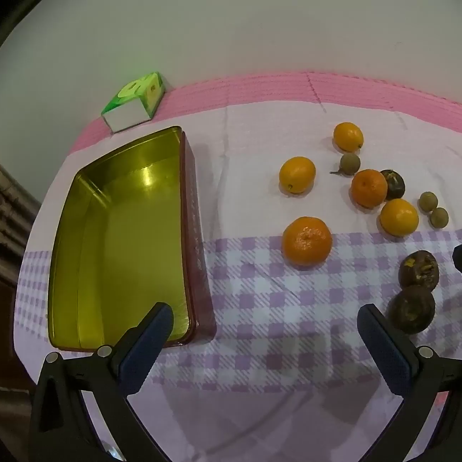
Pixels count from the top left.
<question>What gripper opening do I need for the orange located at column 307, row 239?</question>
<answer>4.1 centimeters.</answer>
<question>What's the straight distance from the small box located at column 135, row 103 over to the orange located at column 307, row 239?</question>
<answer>37.9 centimeters.</answer>
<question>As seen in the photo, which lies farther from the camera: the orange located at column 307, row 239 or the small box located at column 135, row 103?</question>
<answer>The small box.</answer>
